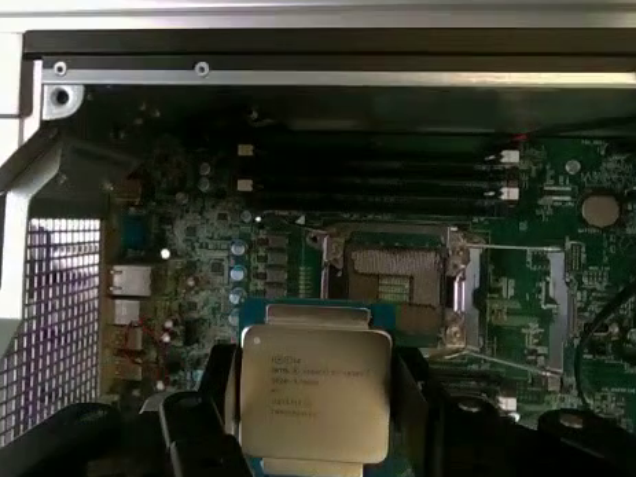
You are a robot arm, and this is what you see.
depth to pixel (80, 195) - 23.7 cm
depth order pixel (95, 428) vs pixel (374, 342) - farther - pixel (374, 342)
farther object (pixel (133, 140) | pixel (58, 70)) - pixel (133, 140)
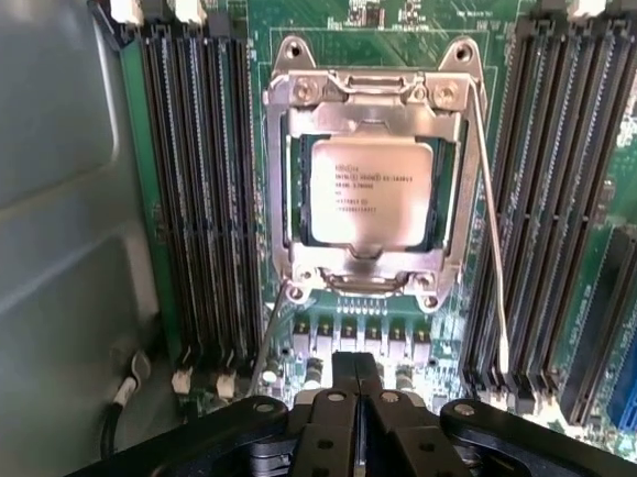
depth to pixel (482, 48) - 14.1 cm
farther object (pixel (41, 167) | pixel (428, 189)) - pixel (428, 189)
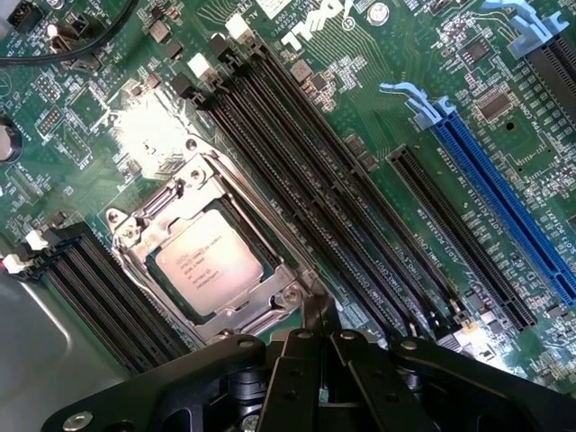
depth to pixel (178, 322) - 17.8 cm
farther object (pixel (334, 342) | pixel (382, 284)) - pixel (382, 284)
